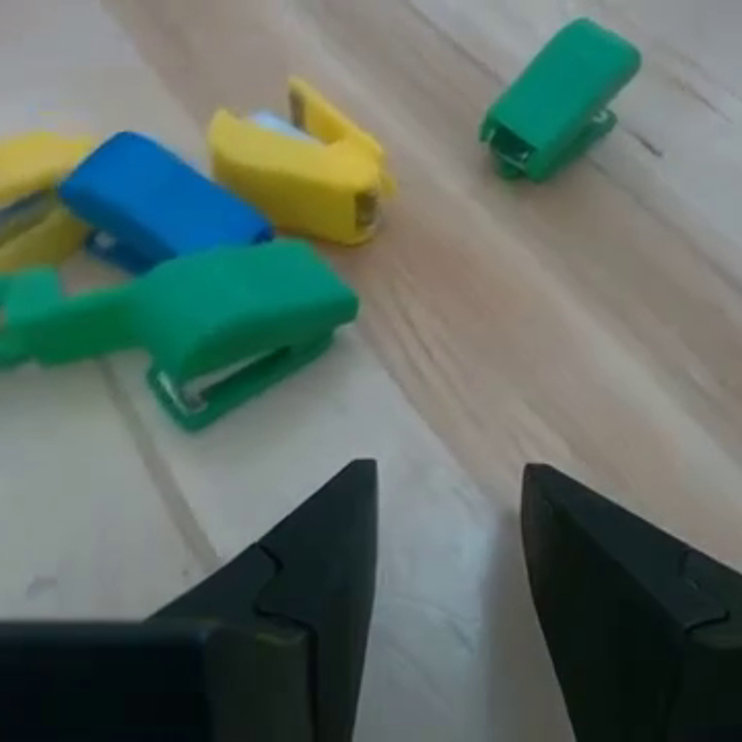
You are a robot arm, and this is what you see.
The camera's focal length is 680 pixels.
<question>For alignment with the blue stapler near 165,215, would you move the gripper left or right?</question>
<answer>Left.</answer>
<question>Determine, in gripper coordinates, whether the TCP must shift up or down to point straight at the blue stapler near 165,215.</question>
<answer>Up.</answer>
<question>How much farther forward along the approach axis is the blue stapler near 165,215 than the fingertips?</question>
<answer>Approx. 3.1 cm.</answer>
